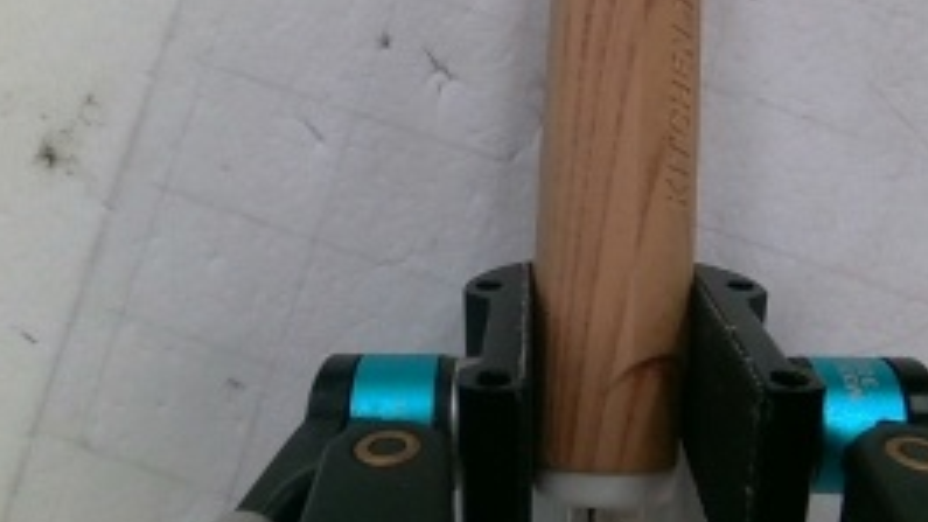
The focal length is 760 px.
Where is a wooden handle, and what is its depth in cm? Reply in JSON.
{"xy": [614, 229], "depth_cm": 7.8}
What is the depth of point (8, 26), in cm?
11.2
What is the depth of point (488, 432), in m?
0.067
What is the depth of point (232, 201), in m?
0.110
